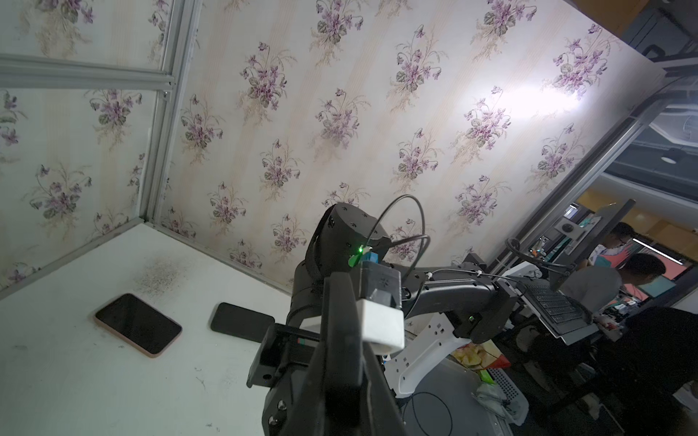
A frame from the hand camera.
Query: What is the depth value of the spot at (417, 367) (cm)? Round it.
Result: Looks like 49 cm.
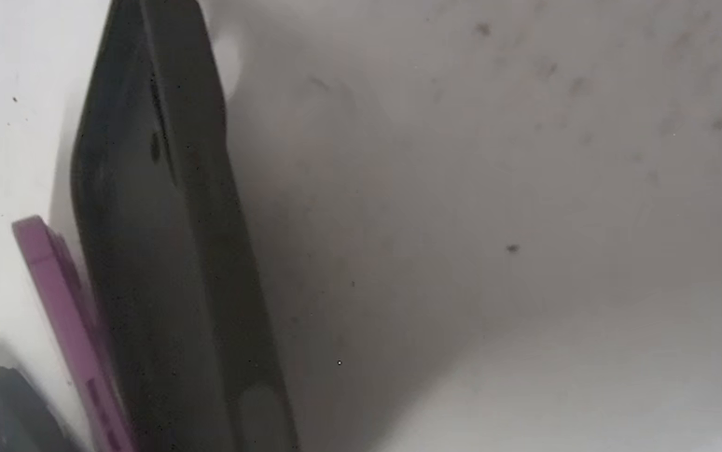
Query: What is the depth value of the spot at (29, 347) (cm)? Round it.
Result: Looks like 24 cm.
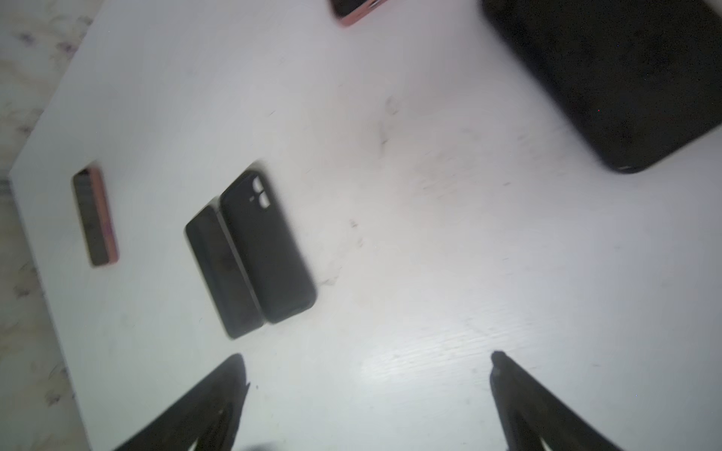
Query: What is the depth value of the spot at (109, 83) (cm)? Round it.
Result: Looks like 38 cm.
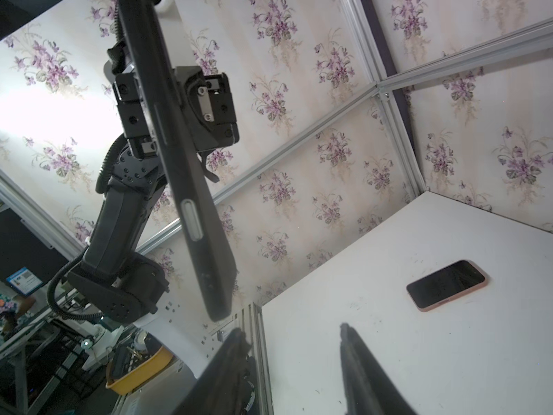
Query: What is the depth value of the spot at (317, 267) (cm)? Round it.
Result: Looks like 90 cm.
